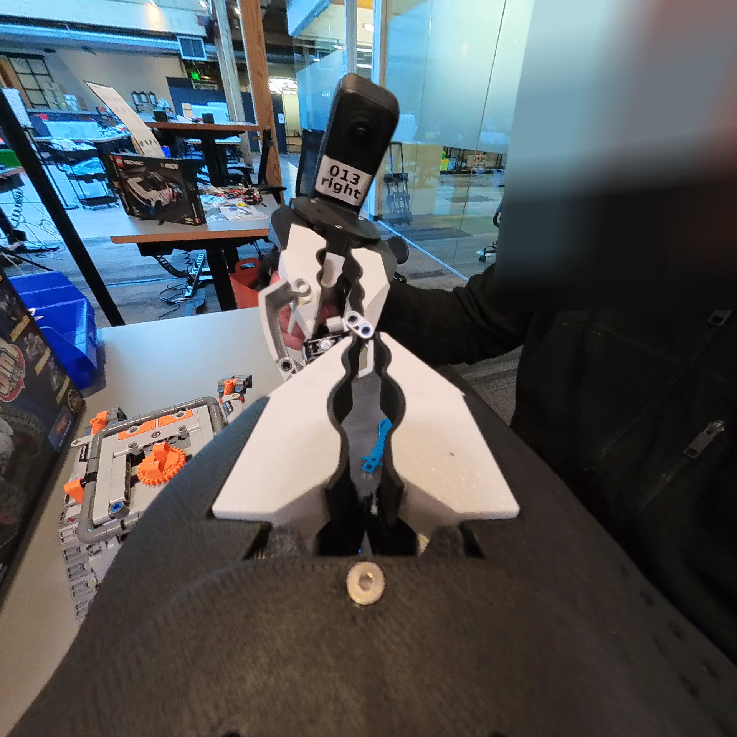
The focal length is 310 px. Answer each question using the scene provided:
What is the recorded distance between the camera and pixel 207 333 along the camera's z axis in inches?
21.87

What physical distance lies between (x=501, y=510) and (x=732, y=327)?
0.969 ft

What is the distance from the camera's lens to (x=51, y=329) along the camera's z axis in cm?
37.1

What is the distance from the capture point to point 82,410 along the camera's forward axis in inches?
15.90

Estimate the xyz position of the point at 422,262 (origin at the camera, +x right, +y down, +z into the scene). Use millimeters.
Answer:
(529, -1048, 3053)

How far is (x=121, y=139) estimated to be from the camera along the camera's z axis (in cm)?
446.8

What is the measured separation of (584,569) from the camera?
54mm

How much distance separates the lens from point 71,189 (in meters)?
4.275

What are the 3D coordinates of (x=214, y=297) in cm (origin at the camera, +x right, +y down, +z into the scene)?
(-115.9, -53.4, 233.0)

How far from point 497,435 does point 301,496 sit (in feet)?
0.168

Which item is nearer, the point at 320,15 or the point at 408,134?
the point at 408,134

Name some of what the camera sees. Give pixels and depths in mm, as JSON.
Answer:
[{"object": "dark box", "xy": [23, 398], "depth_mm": 306}, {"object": "small grey assembly", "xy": [358, 324], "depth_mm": 141}, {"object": "desk", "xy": [179, 358], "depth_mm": 496}, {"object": "half-built model", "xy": [131, 450], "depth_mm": 222}]

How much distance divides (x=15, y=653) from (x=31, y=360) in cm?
25.8

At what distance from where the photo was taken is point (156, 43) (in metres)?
4.841

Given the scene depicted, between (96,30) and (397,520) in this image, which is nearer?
(397,520)

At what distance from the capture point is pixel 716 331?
23.3 centimetres

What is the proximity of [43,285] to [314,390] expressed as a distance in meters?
0.661
